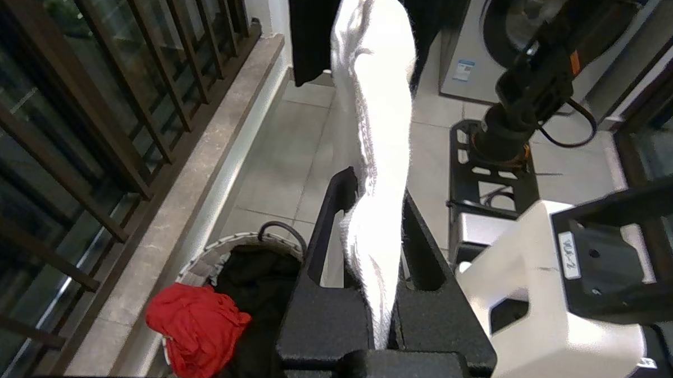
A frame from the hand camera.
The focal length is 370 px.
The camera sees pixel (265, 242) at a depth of 90.4 centimetres.
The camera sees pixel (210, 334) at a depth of 74.0 centimetres.
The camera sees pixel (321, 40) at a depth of 80.7 centimetres.
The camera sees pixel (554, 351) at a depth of 27.5 centimetres.
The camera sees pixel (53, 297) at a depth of 77.1 centimetres.
